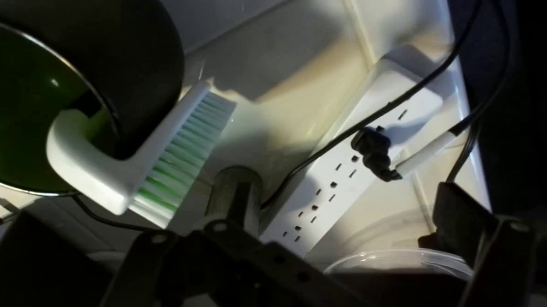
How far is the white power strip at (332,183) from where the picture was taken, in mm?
The depth is 267 mm.
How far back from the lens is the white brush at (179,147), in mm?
The camera is 163 mm from the white brush at (179,147).
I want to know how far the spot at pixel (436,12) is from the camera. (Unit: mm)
Around 209 mm.
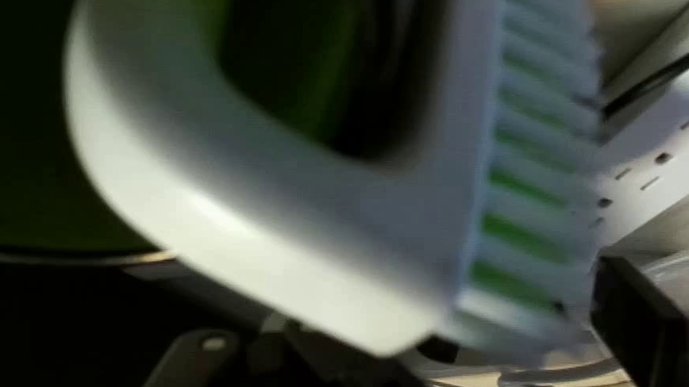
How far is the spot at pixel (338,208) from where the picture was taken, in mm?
The depth is 55 mm.
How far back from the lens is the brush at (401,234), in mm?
The camera is 57 mm from the brush at (401,234).
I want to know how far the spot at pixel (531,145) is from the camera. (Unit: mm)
Around 72 mm.
